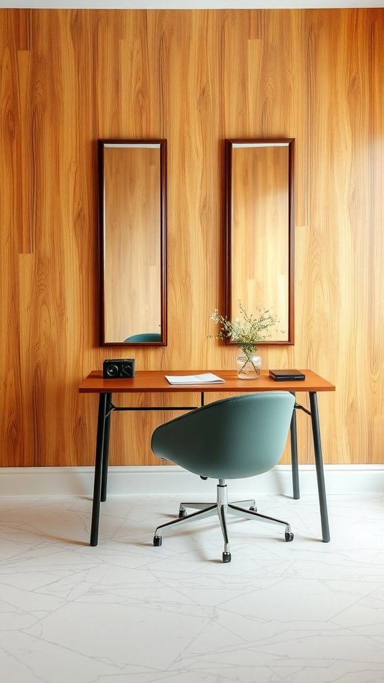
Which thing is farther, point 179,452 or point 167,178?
point 167,178

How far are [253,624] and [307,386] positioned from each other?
1.09 m

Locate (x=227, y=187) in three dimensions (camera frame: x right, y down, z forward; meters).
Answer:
(0.20, -0.86, 3.29)

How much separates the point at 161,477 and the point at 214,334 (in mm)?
879

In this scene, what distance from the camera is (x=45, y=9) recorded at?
323cm

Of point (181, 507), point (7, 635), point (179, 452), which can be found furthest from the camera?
point (181, 507)

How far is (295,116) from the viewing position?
3316 millimetres

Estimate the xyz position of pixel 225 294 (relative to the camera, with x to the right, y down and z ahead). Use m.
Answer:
(0.19, -0.27, 3.34)

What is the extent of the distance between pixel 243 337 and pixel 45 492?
1446mm

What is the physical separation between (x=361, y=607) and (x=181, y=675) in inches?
29.3

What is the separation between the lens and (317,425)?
2727 millimetres

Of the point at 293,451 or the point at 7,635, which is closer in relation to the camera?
the point at 7,635

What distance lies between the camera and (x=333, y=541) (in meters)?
2.71

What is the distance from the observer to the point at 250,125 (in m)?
3.31

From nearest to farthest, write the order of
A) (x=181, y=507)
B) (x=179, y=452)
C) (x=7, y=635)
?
1. (x=7, y=635)
2. (x=179, y=452)
3. (x=181, y=507)

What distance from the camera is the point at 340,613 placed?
2.08 metres

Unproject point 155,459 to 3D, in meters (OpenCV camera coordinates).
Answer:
(-0.21, 0.68, 3.39)

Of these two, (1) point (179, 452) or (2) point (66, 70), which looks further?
(2) point (66, 70)

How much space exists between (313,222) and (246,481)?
1536mm

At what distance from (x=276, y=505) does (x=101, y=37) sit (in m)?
2.76

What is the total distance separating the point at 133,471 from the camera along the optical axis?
3369 mm

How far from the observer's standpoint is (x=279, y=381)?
9.35 feet

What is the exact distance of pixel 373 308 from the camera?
3.40m
